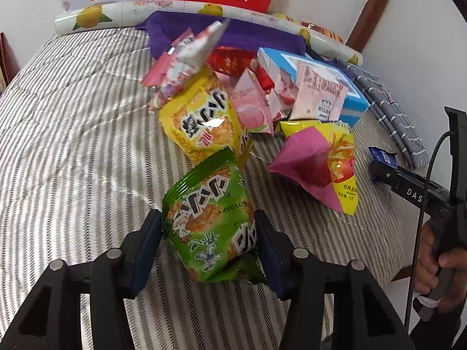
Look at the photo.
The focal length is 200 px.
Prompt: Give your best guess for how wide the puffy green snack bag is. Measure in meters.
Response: 0.047 meters

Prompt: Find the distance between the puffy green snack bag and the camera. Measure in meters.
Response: 0.101 meters

